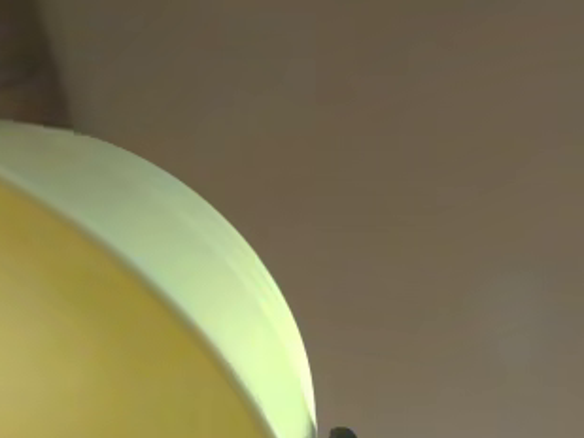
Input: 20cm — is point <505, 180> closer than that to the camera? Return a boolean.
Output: False
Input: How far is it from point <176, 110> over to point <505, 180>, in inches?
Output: About 9.4in.
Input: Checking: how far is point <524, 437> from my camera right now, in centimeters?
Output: I'd estimate 54.2cm.
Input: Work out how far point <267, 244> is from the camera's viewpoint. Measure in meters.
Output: 0.481m.
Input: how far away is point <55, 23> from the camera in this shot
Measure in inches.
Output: Somewhere near 16.6in.
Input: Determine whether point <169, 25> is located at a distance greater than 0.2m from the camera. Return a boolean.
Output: True
